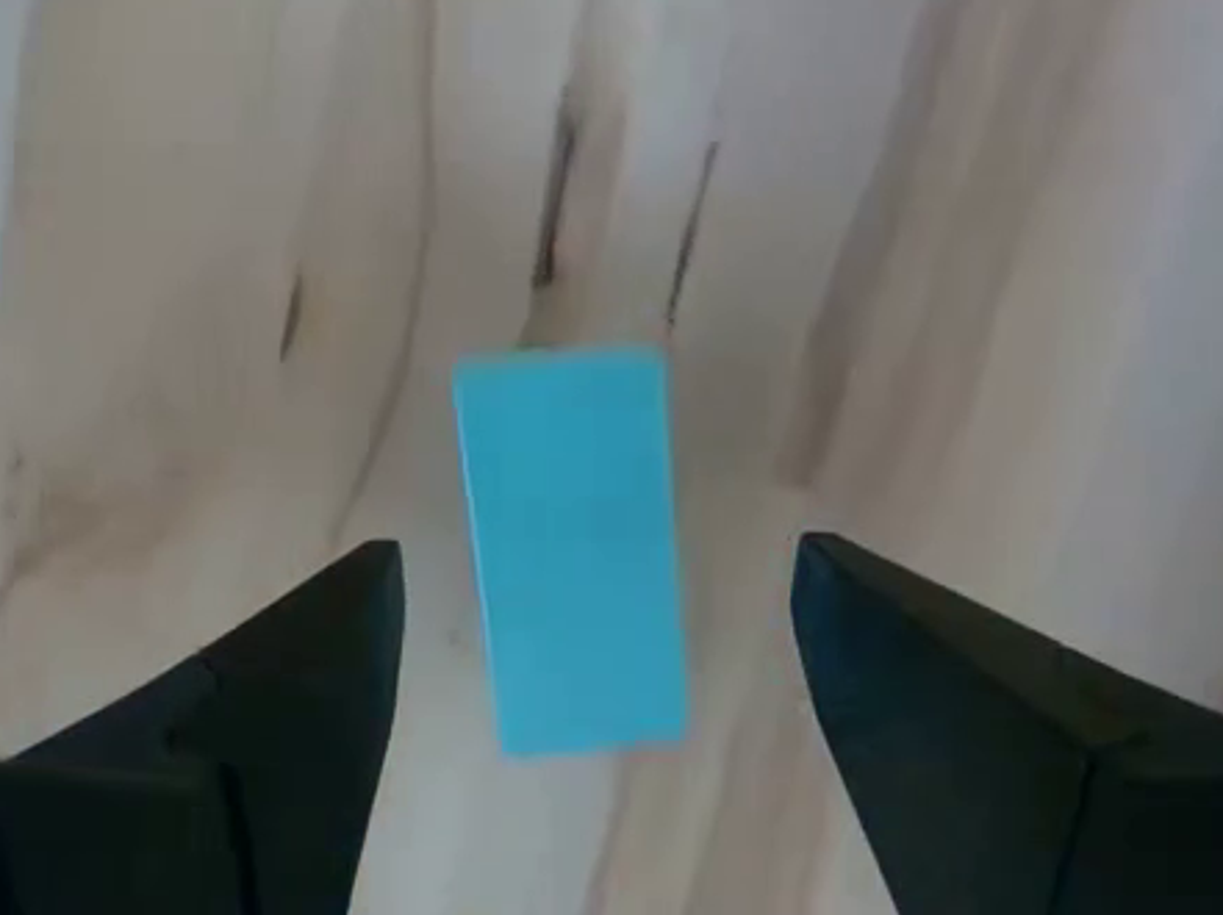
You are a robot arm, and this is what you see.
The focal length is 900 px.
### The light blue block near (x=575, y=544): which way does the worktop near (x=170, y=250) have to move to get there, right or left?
Right

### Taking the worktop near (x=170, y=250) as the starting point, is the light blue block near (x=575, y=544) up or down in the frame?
Down

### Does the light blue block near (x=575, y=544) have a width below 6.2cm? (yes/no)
Yes

